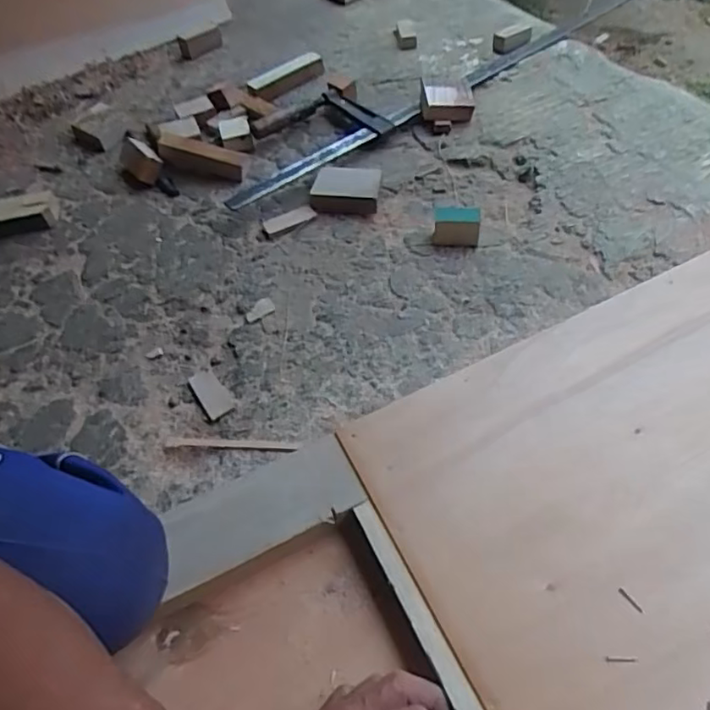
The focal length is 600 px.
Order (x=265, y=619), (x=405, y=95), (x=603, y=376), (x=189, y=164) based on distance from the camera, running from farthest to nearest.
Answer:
(x=405, y=95)
(x=189, y=164)
(x=603, y=376)
(x=265, y=619)

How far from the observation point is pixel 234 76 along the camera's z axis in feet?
3.587

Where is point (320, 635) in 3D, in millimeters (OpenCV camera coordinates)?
(-26, 213, 460)

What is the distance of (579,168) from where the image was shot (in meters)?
0.864

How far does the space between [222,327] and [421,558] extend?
1.386ft

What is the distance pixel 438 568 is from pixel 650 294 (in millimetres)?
348

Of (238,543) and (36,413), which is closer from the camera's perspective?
(238,543)

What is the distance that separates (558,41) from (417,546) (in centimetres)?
103.8

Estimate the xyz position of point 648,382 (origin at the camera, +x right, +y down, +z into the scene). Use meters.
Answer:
(0.262, 0.025, 0.523)

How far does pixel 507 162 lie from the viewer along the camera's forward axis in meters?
0.914

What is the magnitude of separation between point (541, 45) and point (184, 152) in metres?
0.684

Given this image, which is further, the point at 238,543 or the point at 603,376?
the point at 603,376

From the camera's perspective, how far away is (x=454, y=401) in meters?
0.534

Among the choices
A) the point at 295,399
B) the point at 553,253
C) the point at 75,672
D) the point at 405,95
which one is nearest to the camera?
the point at 75,672

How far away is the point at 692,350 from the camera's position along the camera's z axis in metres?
0.536

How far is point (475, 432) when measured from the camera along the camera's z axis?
1.689 ft

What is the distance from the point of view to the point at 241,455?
640mm

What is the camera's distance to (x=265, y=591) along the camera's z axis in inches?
19.00

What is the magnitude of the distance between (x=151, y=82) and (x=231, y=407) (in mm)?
741

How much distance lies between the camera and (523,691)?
39.5 cm

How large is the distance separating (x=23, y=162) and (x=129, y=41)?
0.338 metres

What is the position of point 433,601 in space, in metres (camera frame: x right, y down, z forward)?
(0.058, 0.181, 0.441)
